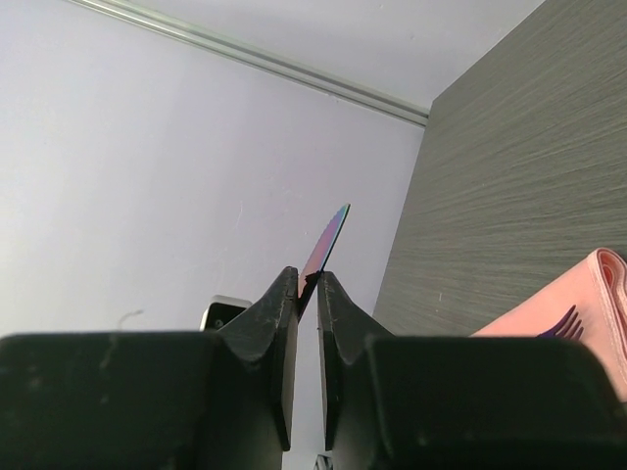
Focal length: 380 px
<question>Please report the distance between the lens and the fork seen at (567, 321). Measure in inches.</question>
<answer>10.0 in</answer>
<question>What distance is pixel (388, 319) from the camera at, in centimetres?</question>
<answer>62.5 cm</answer>
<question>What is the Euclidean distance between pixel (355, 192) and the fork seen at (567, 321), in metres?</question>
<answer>0.551 m</answer>
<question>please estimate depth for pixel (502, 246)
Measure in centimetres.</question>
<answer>38.3 cm</answer>
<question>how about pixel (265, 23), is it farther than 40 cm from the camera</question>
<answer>yes</answer>
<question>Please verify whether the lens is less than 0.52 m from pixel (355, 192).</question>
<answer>no</answer>
